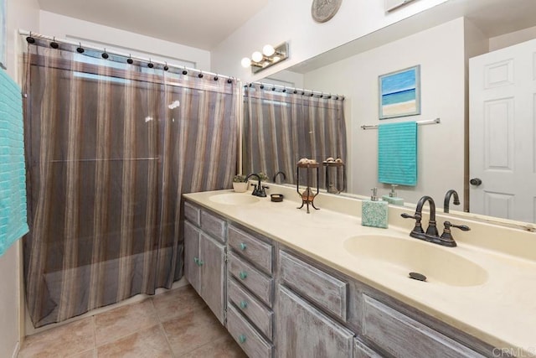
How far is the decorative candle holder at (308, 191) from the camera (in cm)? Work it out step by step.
Edge pixels: (307, 158), (307, 213)
Physical size ≈ 36.7 cm
Apparent size = 213 - 158 = 55 px
Focal length ≈ 250 px
Distance from the camera = focal length × physical size / apparent size = 250 × 36.7 / 55 = 166.8 cm
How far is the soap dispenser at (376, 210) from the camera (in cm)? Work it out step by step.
Edge pixels: (374, 187), (374, 227)
Physical size ≈ 19.3 cm
Apparent size = 227 - 187 = 40 px
Distance from the camera = focal length × physical size / apparent size = 250 × 19.3 / 40 = 120.6 cm
